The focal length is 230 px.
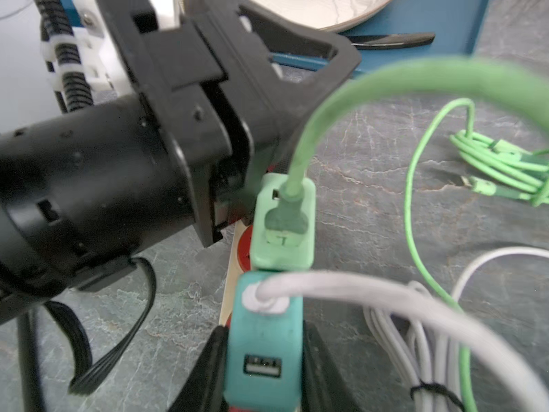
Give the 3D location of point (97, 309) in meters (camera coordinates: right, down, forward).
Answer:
(-0.137, 0.074, 0.170)

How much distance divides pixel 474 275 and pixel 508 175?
2.42 inches

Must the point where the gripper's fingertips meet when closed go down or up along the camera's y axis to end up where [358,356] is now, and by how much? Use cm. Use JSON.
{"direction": "down", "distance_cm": 3.1}

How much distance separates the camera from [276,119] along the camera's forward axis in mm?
64

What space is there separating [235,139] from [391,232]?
140 millimetres

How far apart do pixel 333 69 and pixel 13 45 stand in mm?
404

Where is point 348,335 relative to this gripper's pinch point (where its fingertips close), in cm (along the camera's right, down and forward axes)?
(4.9, 2.3, 4.7)

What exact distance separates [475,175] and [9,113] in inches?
19.96

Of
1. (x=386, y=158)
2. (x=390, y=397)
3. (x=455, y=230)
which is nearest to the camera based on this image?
(x=390, y=397)

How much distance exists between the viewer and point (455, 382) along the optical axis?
4.60 inches

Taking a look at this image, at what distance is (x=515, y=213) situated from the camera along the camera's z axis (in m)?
0.161

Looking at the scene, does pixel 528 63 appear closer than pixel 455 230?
No

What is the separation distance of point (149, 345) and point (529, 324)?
0.229 meters

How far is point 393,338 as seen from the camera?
0.442 ft

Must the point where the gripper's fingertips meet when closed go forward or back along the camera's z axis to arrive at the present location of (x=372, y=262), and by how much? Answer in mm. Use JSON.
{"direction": "forward", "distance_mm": 64}

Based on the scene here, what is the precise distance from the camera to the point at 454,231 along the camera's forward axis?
6.32 inches

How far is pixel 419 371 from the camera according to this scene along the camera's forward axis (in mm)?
127

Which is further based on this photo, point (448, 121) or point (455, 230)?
point (448, 121)

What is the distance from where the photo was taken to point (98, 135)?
7.1 cm

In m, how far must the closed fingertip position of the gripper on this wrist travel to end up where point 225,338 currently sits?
0.018

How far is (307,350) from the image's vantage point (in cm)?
8.0

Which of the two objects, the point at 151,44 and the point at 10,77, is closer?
the point at 151,44

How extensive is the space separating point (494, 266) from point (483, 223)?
0.088 ft

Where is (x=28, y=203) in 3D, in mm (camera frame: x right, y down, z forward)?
(-71, -1, 63)

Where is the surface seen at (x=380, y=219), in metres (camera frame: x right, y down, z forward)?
(0.076, 0.009, 0.171)

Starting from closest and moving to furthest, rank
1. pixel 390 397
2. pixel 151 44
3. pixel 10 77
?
pixel 151 44 < pixel 390 397 < pixel 10 77

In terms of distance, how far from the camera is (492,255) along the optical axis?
0.495 ft
